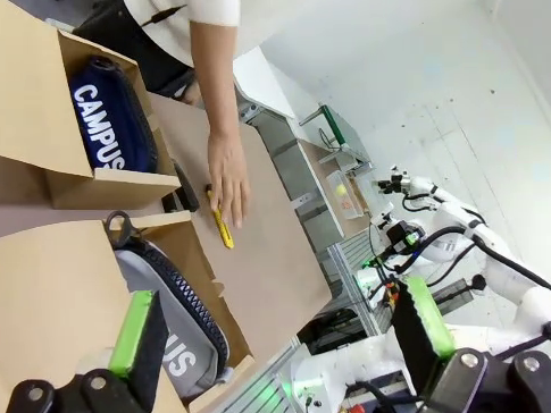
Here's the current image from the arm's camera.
sensor-to-navy pouch at pixel (107, 128) distance: 0.6 meters
viewer distance to point (147, 191): 0.6 meters
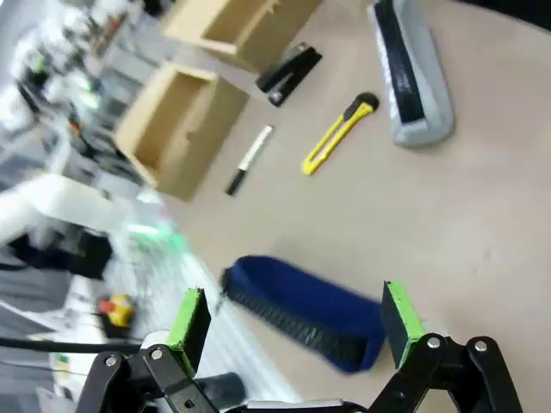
sensor-to-navy pouch at pixel (301, 310) distance: 0.3 meters
viewer distance to point (406, 203): 0.3 meters
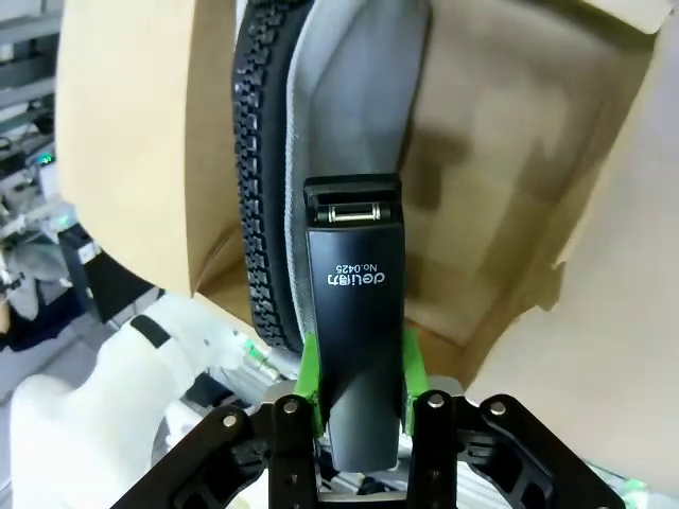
sensor-to-black stapler at pixel (357, 317) distance: 0.1 meters
viewer distance to point (421, 126): 0.2 meters
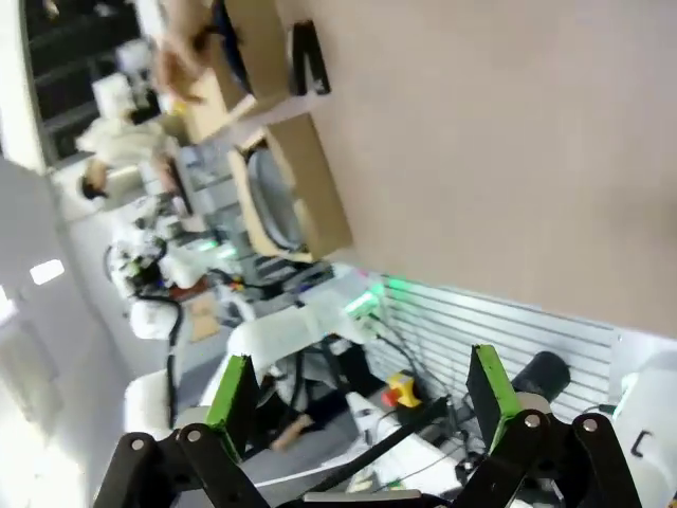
sensor-to-point (267, 347) distance: 0.8 meters
viewer distance to the black stapler at pixel (309, 58): 0.5 meters
